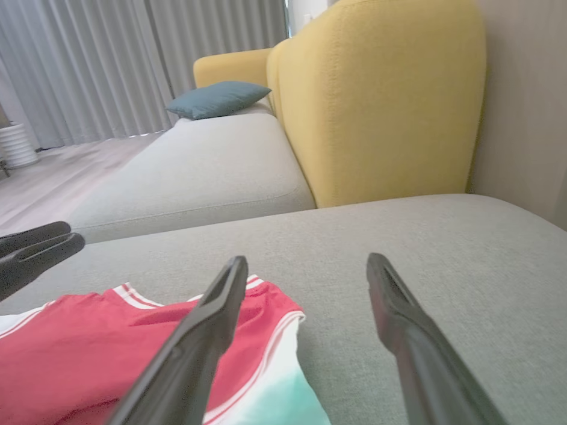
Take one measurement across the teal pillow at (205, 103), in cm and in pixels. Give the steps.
Physical size: about 54.4 cm
Opposite edges: (173, 112), (265, 87)
Size in pixels = sqrt((265 - 173)^2 + (112 - 87)^2) = 95 px
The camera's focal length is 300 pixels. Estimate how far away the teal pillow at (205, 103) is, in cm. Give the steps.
Depth = focal length * physical size / size in pixels = 300 * 54.4 / 95 = 171.8 cm
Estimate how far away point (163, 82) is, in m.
3.271
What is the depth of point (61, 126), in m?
3.351
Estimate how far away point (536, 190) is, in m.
0.482
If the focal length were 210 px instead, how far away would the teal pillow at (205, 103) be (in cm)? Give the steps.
Depth = focal length * physical size / size in pixels = 210 * 54.4 / 95 = 120.3 cm
